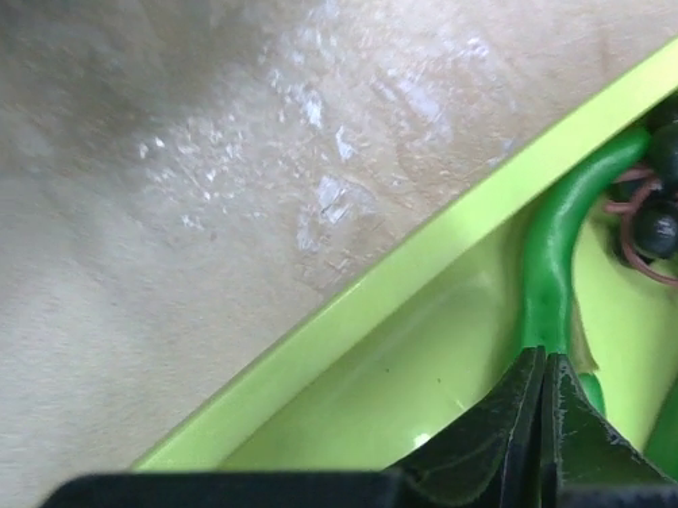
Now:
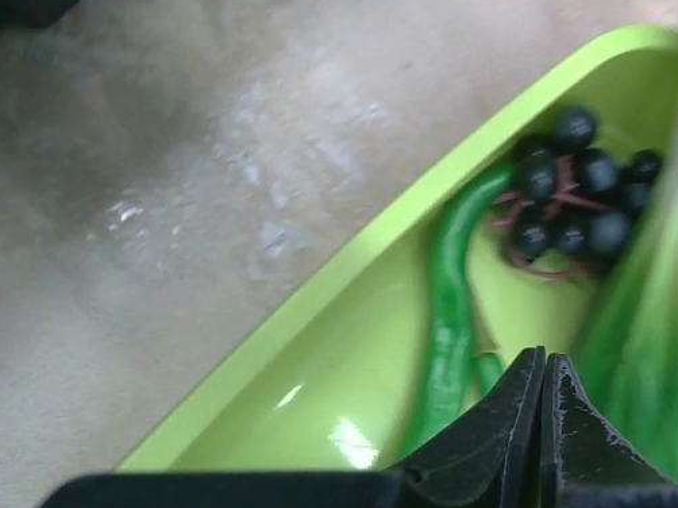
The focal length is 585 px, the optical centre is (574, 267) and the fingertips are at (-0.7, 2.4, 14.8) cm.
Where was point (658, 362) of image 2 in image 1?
out of view
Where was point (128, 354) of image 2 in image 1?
[137, 331]
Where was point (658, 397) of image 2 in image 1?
out of view
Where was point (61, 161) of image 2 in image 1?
[72, 70]
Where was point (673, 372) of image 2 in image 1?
out of view
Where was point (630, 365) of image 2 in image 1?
out of view
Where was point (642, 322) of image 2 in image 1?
out of view
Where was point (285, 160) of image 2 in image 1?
[357, 99]
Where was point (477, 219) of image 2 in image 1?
[593, 200]
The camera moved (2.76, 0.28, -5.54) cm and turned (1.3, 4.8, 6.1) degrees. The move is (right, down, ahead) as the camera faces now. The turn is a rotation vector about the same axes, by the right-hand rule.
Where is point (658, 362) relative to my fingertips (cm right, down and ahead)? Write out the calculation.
Match in image 1: out of view, so can't triangulate
Depth ~ 22.1 cm
Right of the camera = (x - centre x) * depth / focal length = (658 - 574) * 22.1 / 585 = 3.2 cm
Down from the camera = (y - centre y) * depth / focal length = (362 - 267) * 22.1 / 585 = 3.6 cm
Offset = (right, down, depth) - fingertips = (3.2, 3.6, 22.1) - (-0.7, 2.4, 14.8) = (3.9, 1.2, 7.3) cm
Between the fingers? no
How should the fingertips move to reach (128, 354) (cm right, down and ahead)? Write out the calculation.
Match in image 1: (137, 331)
Lens distortion: small
With the camera's turn undone = (137, 331) rotated by (-1.3, -4.8, -6.1) degrees = (65, 402)
Parallax in x = 65 - 128 = -63 px
Pixels from centre = 65 - 574 = -509 px
Depth = (focal length * move right - pixels from centre * move ahead) / parallax = (585 * 2.76 - (-509) * (-5.54)) / (-63) = (1614.6 - 2819.86) / (-63) = -1205.26 / (-63) = 19.1 cm
Right of the camera ~ -14.8 cm
Down from the camera ~ 2.9 cm
Offset = (right, down, depth) - fingertips = (-14.8, 2.9, 19.1) - (-0.7, 2.4, 14.8) = (-14.1, 0.5, 4.3) cm
Between the fingers? no
